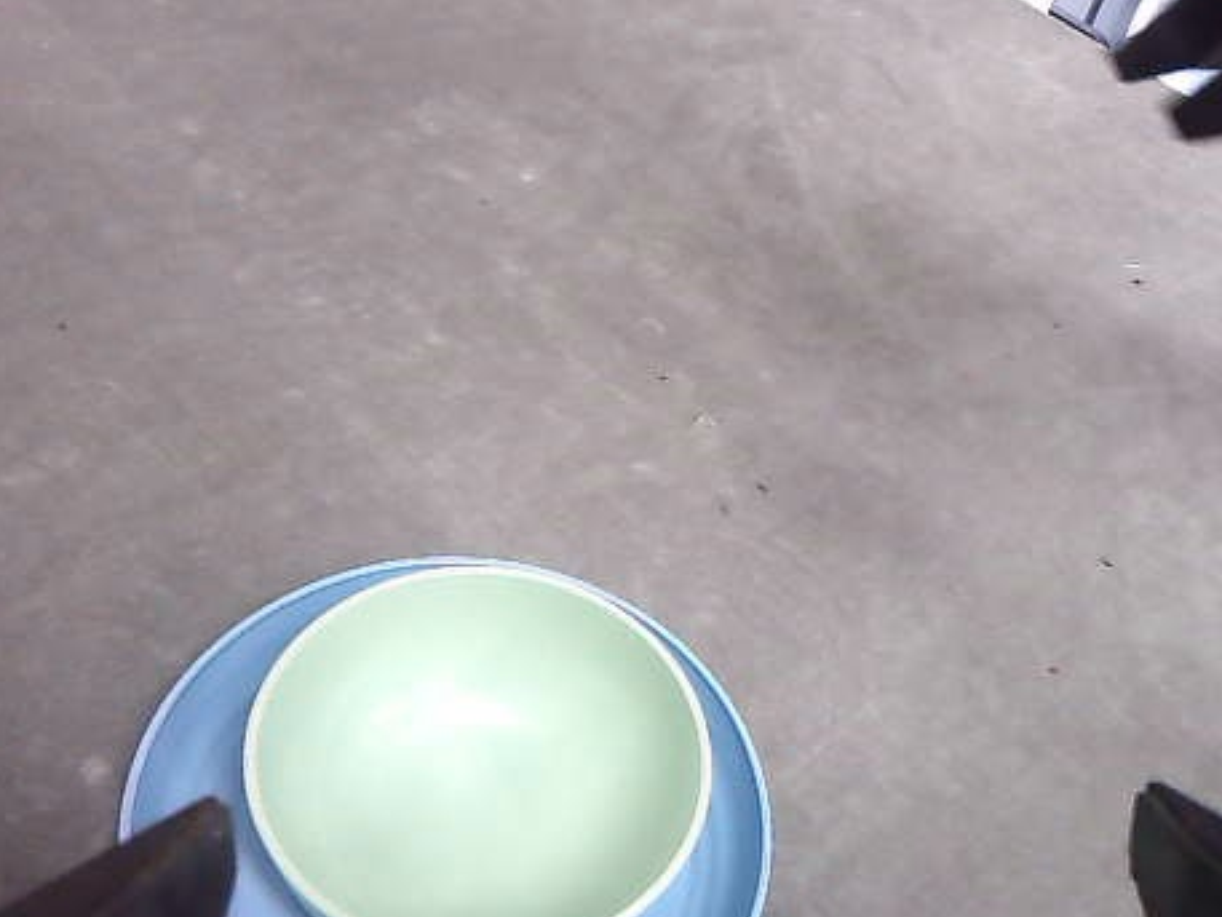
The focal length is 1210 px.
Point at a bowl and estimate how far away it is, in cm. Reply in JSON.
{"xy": [477, 757], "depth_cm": 41.4}
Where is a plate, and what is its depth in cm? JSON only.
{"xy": [723, 888], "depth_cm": 38.1}
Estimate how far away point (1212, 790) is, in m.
0.485
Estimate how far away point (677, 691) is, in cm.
39.2
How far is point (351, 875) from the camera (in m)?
0.373
